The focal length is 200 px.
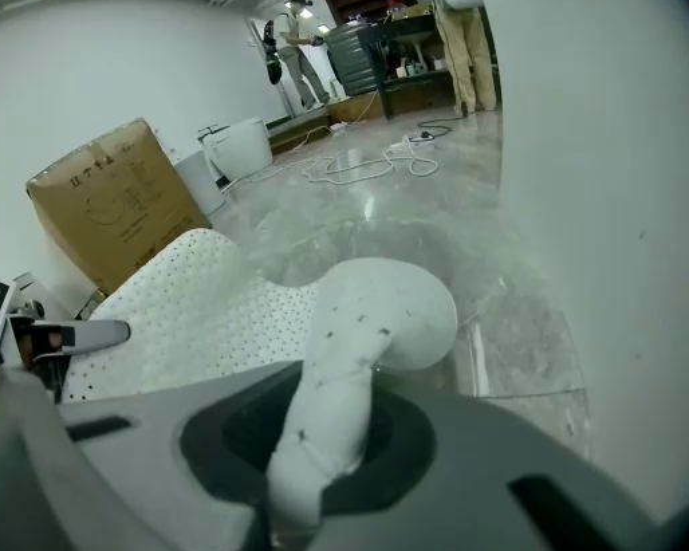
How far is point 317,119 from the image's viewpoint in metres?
1.875

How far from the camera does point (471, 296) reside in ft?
0.970

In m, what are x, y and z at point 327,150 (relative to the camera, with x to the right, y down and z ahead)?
(-0.099, -0.867, 1.263)

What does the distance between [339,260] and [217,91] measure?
2.602m

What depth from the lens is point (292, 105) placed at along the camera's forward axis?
2.809m

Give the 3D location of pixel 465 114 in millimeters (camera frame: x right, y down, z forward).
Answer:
(893, -1104, 1102)

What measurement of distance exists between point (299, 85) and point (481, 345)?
304.2cm

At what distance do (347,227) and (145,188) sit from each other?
2.692 feet

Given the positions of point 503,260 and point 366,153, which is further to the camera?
point 366,153

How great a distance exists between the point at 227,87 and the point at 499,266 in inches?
116.58

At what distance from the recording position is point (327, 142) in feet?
4.979

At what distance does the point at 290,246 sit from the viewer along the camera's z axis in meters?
0.537

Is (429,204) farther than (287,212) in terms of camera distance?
No

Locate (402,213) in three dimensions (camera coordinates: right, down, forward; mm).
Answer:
(148, -153, 492)

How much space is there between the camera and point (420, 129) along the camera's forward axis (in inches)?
41.71

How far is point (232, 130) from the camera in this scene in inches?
51.54

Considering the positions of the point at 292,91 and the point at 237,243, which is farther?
the point at 292,91

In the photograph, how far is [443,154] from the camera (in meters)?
0.686

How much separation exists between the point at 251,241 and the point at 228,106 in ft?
7.506

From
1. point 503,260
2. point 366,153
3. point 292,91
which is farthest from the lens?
point 292,91

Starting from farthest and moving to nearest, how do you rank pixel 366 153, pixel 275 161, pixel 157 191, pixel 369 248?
1. pixel 275 161
2. pixel 366 153
3. pixel 157 191
4. pixel 369 248

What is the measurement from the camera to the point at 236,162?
1503 mm

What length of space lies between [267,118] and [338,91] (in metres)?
4.125
